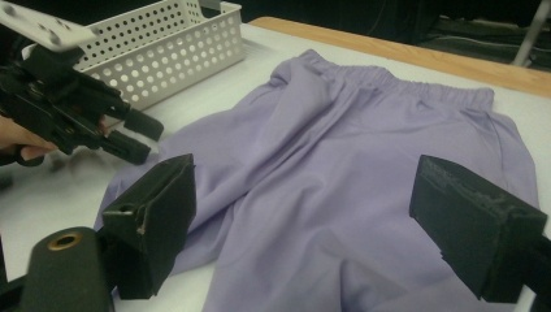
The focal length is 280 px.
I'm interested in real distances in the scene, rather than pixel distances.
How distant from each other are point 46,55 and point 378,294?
0.331 metres

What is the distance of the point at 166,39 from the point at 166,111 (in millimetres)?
97

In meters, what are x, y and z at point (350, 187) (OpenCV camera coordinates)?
(0.069, 0.030, 0.259)

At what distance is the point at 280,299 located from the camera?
0.652 ft

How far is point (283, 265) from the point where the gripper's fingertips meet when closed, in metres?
0.130

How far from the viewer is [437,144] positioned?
0.865ft

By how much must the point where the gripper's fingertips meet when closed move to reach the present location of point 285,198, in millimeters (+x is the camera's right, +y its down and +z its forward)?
(0, 32, 140)

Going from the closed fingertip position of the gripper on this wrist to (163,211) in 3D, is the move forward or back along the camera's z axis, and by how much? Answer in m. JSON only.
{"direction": "back", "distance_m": 0.041}

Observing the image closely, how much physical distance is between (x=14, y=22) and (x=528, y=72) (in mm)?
580

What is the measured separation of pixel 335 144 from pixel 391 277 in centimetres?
14.1

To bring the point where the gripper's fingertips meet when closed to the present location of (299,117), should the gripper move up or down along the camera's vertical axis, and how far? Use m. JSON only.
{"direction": "up", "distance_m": 0.049}

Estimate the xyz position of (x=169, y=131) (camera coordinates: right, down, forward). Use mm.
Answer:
(-136, -30, 365)

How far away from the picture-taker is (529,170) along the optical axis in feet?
0.781

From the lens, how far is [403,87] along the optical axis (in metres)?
0.346

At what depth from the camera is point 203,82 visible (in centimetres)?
44.7

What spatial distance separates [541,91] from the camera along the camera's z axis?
347 mm

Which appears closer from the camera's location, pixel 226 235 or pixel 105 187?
pixel 226 235

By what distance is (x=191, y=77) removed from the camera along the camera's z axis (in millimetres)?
435

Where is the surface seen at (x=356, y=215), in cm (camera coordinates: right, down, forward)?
(6.9, 5.1, 23.9)

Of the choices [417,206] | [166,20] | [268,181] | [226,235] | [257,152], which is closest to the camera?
[417,206]

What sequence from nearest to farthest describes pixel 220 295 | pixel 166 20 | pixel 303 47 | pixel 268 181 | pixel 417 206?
pixel 417 206, pixel 220 295, pixel 268 181, pixel 303 47, pixel 166 20

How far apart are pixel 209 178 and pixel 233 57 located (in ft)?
0.909

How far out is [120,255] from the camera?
6.5cm

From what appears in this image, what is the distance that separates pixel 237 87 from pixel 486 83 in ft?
1.066

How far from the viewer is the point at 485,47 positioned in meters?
1.584

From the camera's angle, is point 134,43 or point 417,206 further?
point 134,43

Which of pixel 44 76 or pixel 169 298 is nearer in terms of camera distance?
pixel 169 298
